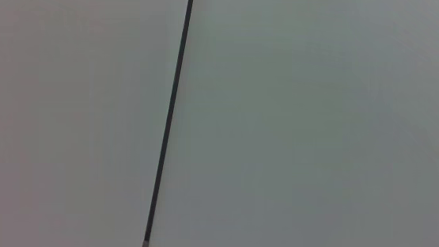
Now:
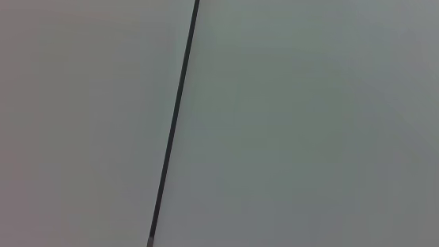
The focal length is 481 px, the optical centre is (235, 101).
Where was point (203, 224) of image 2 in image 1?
[202, 226]
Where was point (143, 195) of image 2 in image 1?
[138, 197]
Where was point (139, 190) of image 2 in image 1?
[133, 191]
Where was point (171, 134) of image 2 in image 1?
[166, 131]
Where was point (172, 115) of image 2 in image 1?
[168, 110]
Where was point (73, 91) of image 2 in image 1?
[61, 86]
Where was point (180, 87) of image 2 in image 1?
[176, 81]
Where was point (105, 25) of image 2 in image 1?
[94, 15]
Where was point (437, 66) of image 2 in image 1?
out of view
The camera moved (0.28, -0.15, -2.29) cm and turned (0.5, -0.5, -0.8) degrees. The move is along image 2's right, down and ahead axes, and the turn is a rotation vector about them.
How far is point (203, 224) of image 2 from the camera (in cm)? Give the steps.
Same point in image 1: (202, 226)
Lens distortion: small
Without the rotation = (202, 226) rotated by (-0.5, 0.5, 0.8) degrees = (204, 230)
Shift in y = 230 - 224 = 6 px, too small to triangulate
Estimated depth: about 37.4 cm
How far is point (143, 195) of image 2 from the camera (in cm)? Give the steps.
Same point in image 1: (138, 197)
Lens distortion: small
Without the rotation = (138, 197) rotated by (-0.5, 0.5, 0.8) degrees = (141, 200)
Shift in y = 200 - 195 = 5 px, too small to triangulate
Estimated depth: about 37.1 cm
